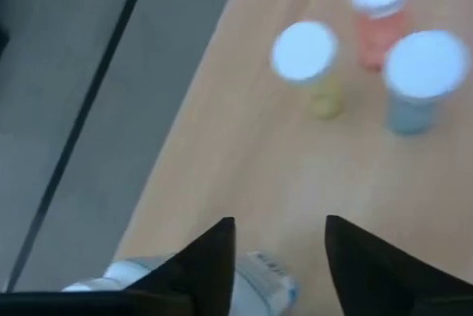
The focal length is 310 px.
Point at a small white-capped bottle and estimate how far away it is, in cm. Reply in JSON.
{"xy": [428, 58], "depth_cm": 11.4}
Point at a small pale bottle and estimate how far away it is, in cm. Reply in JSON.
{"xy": [304, 51], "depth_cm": 13.2}
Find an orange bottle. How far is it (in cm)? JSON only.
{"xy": [381, 24], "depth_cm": 14.4}
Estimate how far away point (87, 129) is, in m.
1.618
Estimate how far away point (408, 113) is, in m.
0.142
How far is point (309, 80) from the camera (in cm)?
13.3
